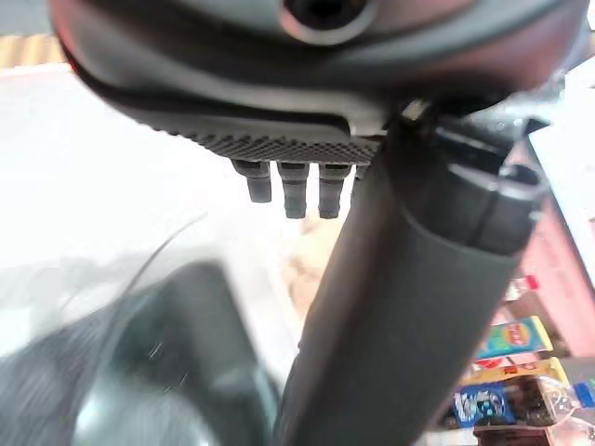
Query: Is the camera more than 11 centimeters away from pixel (336, 251)?
(1) Yes
(2) No
Result: 2
Query: What's the distance to pixel (422, 399) from the camera position?
(1) 6 centimeters
(2) 11 centimeters
Result: 1
Query: Estimate the distance between the camera and pixel (453, 281).
(1) 10 centimeters
(2) 16 centimeters
(3) 5 centimeters
(4) 7 centimeters
Result: 3
Query: Find the distance between pixel (413, 129) and the camera.
(1) 5 centimeters
(2) 20 centimeters
(3) 10 centimeters
(4) 38 centimeters
Result: 1
Query: Would pixel (315, 391) be more than 2.8 centimeters from the camera in this shot?
(1) Yes
(2) No
Result: 1
Query: Distance from pixel (453, 281) to pixel (422, 399)? A rough figure will do.
Result: 3 centimeters
